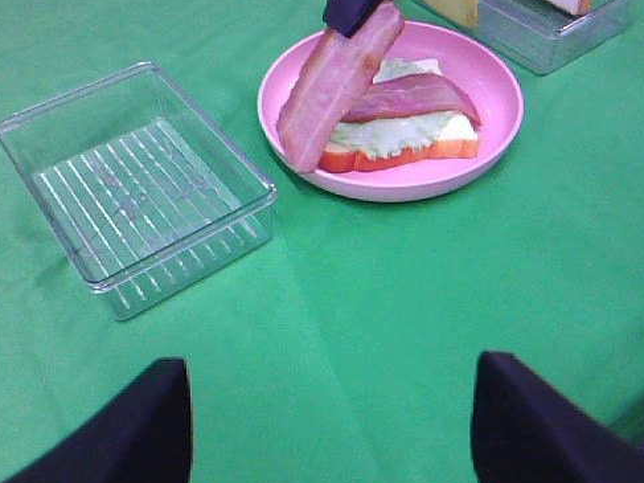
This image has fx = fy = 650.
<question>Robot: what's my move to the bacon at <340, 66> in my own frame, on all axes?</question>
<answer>right 1.3 centimeters, then up 2.0 centimeters, then forward 33.9 centimeters</answer>
